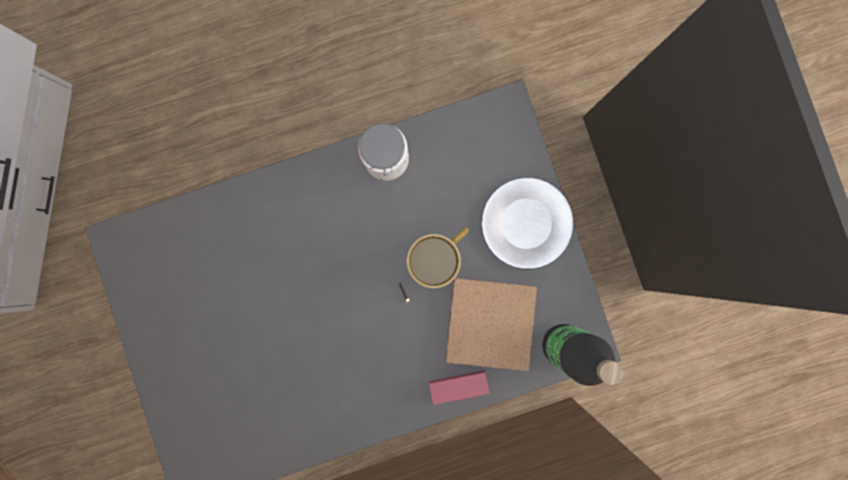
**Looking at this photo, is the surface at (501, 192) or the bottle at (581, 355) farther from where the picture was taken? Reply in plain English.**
The surface at (501, 192) lies farther out.

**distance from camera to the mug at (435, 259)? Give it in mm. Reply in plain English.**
1170 millimeters or so.

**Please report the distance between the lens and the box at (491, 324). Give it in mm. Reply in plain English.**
It's about 1145 millimeters away.

